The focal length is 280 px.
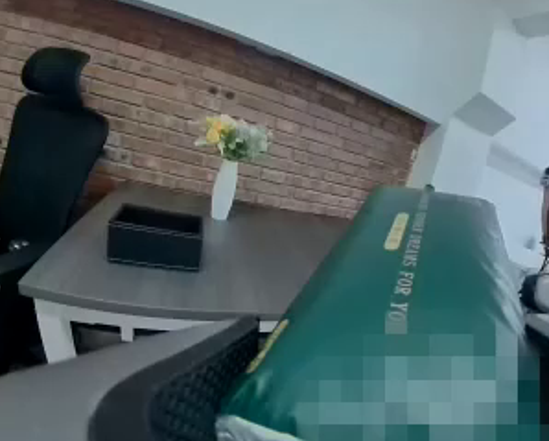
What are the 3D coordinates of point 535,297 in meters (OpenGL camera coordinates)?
(0.151, -0.054, -0.117)

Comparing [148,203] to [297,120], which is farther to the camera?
[297,120]

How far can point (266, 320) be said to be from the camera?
58.9cm

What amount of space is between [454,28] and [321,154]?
1.023m

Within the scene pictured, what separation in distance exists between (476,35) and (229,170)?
143.7cm

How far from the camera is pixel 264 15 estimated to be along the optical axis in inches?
38.02

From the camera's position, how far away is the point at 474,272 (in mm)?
82

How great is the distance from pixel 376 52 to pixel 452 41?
50.7cm

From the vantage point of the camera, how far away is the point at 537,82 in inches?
55.37

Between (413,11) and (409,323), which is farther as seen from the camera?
(413,11)

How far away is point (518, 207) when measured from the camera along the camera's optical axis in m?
1.930

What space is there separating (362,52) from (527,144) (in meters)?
1.769

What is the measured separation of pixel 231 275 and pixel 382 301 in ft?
2.108

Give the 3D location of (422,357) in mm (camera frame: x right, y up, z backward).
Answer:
(36, -38, -64)

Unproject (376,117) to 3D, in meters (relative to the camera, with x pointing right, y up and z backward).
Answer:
(0.510, 0.548, -1.328)

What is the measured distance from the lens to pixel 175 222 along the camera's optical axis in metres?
0.748

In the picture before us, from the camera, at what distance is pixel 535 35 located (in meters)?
0.881

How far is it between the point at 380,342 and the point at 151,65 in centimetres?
130.7

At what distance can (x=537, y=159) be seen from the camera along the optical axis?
164.7cm

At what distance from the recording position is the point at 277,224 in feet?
3.771

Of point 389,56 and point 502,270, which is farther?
point 389,56
